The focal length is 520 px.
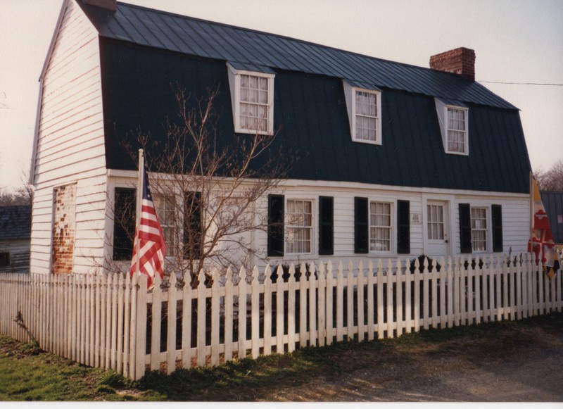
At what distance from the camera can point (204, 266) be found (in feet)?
33.0

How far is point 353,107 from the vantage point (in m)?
13.9

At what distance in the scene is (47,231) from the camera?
44.1 ft

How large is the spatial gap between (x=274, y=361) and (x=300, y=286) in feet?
3.96

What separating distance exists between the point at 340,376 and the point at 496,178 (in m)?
12.2

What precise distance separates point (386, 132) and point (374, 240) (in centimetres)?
303

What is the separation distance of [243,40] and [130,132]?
17.4ft

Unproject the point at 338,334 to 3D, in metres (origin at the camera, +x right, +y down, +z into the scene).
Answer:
(0.92, 2.08, 8.32)

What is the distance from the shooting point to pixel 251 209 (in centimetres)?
1209

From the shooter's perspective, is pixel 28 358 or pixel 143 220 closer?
pixel 143 220

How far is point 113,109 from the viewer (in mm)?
10617

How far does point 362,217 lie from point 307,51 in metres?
5.34

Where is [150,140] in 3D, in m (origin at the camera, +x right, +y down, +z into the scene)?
(-2.70, -1.32, 10.77)

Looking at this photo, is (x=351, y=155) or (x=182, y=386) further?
(x=351, y=155)

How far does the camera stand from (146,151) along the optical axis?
34.4 feet

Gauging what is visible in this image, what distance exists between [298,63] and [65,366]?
9727 mm

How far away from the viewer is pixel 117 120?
10578 millimetres

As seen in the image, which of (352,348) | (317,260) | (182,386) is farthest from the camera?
(317,260)

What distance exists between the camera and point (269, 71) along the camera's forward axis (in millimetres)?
12555

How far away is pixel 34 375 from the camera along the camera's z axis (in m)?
7.13

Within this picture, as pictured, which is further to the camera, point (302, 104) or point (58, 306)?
point (302, 104)

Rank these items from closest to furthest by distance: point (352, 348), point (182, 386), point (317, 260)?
1. point (182, 386)
2. point (352, 348)
3. point (317, 260)

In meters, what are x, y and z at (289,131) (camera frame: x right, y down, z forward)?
(0.20, -1.79, 12.77)
